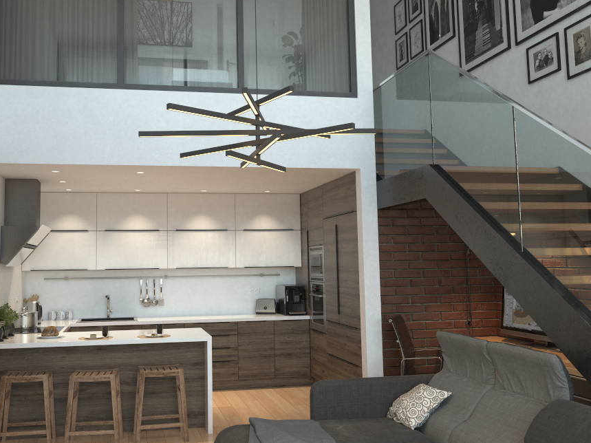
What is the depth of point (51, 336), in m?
5.595
